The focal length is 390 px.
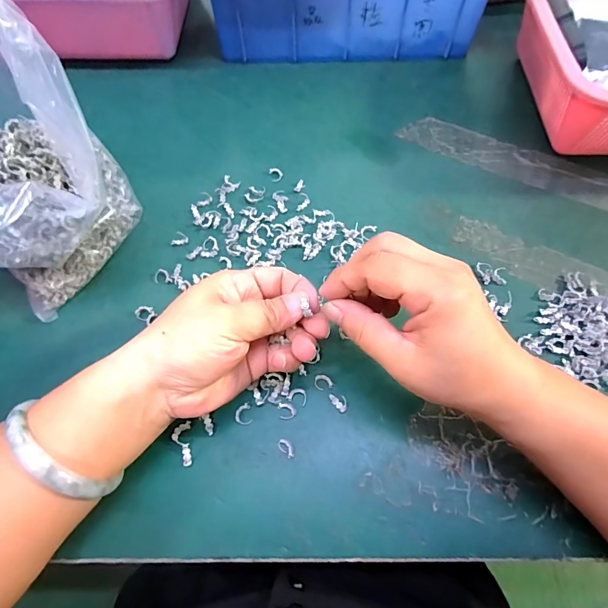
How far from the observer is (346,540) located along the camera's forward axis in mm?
229

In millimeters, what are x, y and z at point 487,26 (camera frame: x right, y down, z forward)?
(213, -323, 453)

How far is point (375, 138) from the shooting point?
38.0 centimetres

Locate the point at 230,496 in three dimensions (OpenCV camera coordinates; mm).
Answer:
(-45, 118, 240)

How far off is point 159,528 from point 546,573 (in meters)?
0.958

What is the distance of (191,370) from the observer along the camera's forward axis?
202 mm

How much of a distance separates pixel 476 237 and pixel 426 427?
165 millimetres

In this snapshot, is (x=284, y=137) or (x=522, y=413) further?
(x=284, y=137)

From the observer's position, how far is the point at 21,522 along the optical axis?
7.37 inches

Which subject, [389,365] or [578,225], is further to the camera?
[578,225]

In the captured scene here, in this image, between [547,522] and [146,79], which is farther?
[146,79]

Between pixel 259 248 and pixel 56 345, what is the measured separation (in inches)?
6.69

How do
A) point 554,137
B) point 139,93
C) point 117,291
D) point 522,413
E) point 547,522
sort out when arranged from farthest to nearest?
point 139,93 > point 554,137 > point 117,291 > point 547,522 > point 522,413

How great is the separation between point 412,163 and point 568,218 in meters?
0.141

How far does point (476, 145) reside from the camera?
372 millimetres

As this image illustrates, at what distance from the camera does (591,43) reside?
1.193 feet

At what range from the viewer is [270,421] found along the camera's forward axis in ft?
0.851

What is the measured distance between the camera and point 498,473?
0.796 ft

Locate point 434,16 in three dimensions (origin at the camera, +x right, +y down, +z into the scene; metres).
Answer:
(0.131, -0.289, 0.392)

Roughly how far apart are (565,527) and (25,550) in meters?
0.295

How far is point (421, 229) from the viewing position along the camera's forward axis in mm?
330

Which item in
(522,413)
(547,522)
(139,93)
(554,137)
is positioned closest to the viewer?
(522,413)

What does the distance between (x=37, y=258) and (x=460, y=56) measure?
1.492 ft
